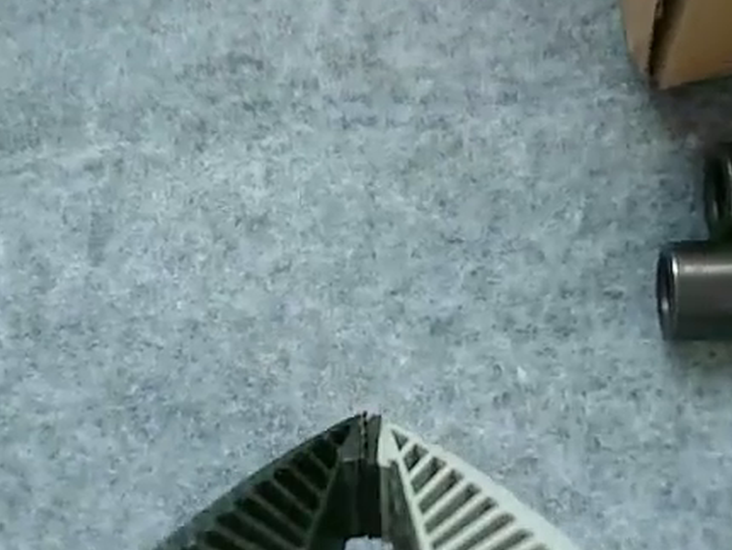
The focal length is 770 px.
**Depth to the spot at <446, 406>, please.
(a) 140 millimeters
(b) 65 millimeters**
a

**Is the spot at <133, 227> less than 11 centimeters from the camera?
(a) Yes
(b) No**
b

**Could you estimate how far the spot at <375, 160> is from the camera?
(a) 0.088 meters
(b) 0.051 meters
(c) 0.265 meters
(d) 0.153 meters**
d

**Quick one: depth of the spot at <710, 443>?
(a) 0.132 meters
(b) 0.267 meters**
a

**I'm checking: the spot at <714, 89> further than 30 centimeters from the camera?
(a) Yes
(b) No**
b

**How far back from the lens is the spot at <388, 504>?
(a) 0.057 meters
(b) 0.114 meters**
b

